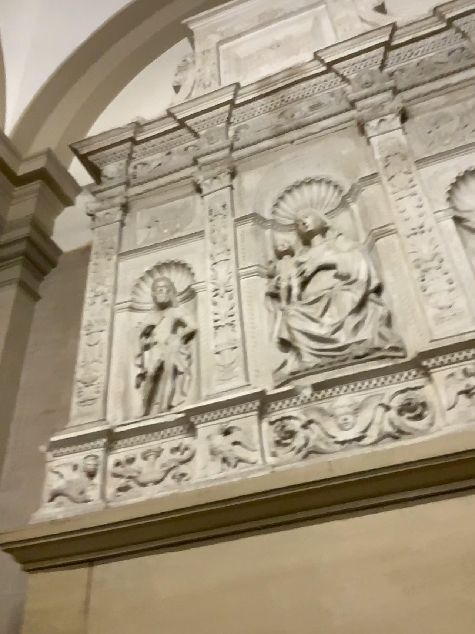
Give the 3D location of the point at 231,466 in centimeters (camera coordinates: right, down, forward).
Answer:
(-2, 47, 189)

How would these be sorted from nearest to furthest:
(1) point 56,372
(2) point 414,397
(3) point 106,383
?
(2) point 414,397
(3) point 106,383
(1) point 56,372

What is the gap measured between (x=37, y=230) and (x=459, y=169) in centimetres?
209

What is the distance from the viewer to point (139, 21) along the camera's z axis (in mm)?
3978

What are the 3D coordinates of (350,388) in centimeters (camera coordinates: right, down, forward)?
(37, 23, 193)

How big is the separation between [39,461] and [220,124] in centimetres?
180

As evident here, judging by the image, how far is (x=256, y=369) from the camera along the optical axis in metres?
2.14

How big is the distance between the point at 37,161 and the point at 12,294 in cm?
83

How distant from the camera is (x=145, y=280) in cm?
264

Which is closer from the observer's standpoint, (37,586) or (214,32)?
(37,586)

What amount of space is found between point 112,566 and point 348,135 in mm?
2004

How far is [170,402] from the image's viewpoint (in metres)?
2.23

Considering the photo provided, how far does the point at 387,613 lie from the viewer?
1504mm

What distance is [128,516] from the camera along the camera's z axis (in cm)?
180

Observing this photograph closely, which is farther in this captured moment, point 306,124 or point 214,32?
point 214,32

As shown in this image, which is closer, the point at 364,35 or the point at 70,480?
the point at 70,480

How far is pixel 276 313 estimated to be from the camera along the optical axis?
2.23 m

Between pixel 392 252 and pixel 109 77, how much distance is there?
2649mm

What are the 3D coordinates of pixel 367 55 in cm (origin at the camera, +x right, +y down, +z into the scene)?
(63, -128, 287)

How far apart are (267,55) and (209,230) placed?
124cm

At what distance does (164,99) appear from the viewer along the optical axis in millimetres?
3258

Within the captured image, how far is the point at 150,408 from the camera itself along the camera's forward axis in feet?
7.39

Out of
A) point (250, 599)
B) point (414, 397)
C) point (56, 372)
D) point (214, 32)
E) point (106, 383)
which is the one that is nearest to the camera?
point (250, 599)
